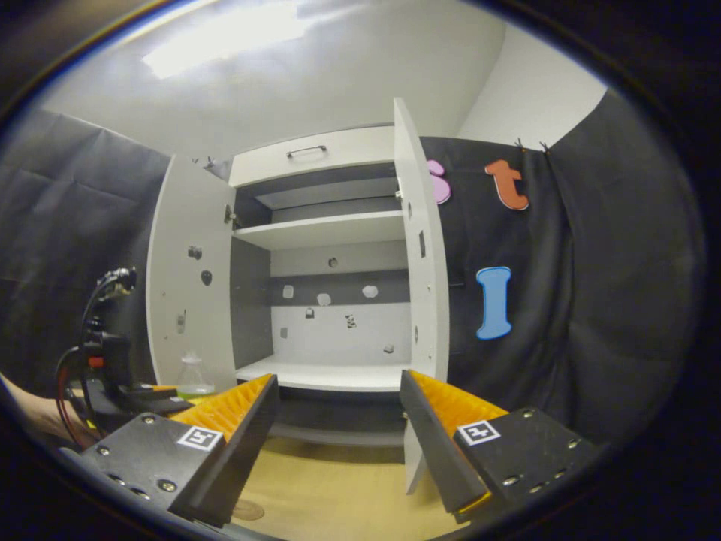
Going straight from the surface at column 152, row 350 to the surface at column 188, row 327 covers 0.115 metres.
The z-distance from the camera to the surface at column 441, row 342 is 0.255 metres.
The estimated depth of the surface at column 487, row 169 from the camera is 0.905 metres.
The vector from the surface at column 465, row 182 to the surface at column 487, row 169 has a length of 0.165 metres.
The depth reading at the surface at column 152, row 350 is 0.304 metres.
